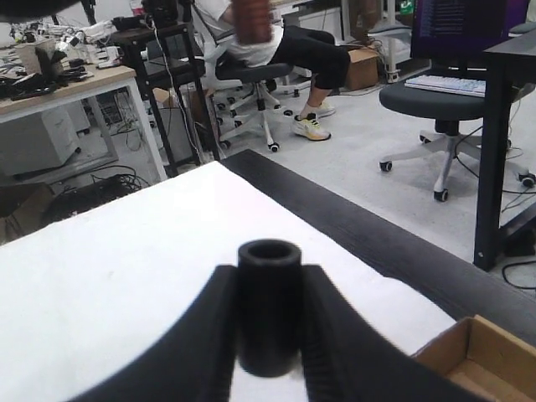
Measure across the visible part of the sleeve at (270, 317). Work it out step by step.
Actual size ≈ 3.7 cm
Edge pixels: (270, 239), (270, 377)
Apparent size = 377 - 239 = 138 px
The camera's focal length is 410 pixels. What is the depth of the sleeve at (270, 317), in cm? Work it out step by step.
Distance from the camera = focal length × actual size / apparent size = 410 × 3.7 / 138 = 11.0 cm
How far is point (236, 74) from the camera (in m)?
2.412
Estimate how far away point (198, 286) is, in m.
0.460
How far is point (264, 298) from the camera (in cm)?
10.7
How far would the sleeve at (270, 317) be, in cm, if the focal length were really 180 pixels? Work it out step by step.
Distance from the camera = focal length × actual size / apparent size = 180 × 3.7 / 138 = 4.8 cm
